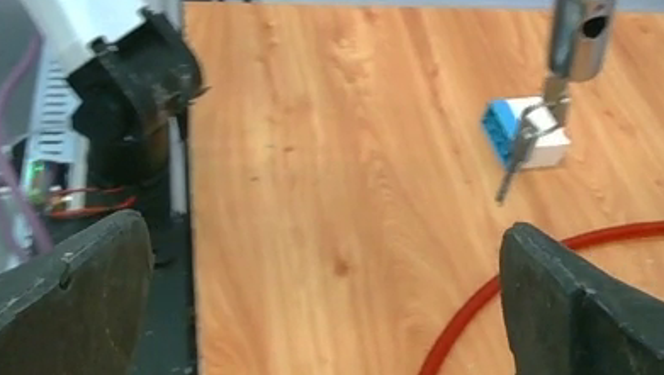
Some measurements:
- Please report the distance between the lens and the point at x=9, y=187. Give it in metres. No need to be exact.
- Approximately 0.59 metres
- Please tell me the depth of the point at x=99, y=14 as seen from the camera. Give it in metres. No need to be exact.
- Approximately 0.49 metres
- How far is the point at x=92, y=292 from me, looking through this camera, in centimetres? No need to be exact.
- Approximately 12 centimetres
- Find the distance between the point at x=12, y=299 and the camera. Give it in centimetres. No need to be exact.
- Approximately 10 centimetres
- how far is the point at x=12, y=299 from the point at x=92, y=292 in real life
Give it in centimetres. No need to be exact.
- Approximately 2 centimetres
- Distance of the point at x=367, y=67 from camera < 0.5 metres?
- No
